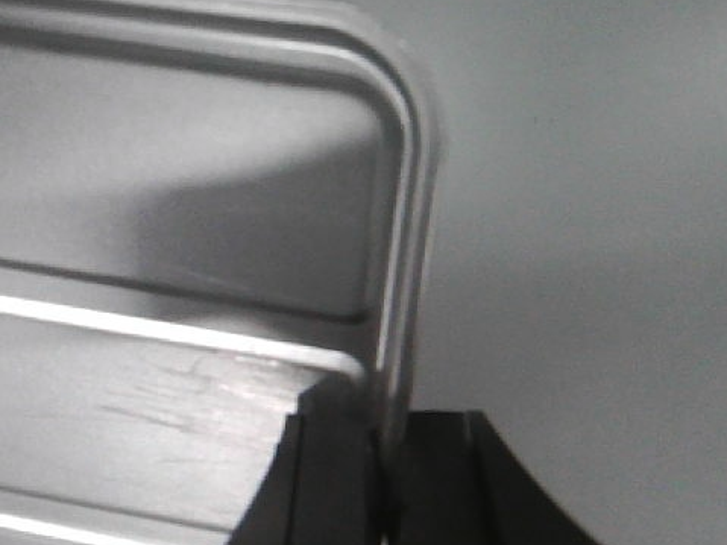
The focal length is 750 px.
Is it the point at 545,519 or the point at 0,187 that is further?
the point at 0,187

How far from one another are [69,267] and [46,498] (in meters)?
0.054

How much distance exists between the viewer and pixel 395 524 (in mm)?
93

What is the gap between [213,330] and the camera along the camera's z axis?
0.498ft

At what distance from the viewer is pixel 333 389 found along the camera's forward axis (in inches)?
5.33

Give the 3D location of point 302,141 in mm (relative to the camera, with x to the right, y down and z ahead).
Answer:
(-11, -25, 141)

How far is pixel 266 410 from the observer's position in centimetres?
15.3

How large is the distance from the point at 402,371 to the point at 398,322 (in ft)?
0.036

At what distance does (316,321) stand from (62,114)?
0.203ft

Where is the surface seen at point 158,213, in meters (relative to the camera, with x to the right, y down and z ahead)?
(-0.039, -0.011, 0.145)

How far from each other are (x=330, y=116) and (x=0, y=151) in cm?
6.4

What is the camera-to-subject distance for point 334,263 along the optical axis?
0.468ft

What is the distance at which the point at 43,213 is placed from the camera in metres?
0.148

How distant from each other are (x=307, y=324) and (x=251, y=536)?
0.206ft

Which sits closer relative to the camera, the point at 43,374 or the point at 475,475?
the point at 475,475

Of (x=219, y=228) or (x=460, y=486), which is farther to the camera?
(x=219, y=228)

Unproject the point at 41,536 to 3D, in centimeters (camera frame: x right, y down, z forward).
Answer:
(-7.1, 5.9, 17.0)

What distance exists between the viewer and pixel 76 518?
0.550 feet

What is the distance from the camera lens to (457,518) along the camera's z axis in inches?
3.61

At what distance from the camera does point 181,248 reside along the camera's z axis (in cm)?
14.6

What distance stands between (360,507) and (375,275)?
0.057 m
